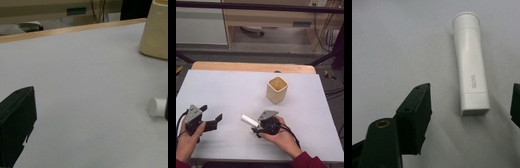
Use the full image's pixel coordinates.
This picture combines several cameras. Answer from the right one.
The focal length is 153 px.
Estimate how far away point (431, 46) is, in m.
0.152
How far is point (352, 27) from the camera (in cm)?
16.4
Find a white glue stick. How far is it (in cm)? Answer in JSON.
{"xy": [471, 63], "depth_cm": 11.7}
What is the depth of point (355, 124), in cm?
11.6
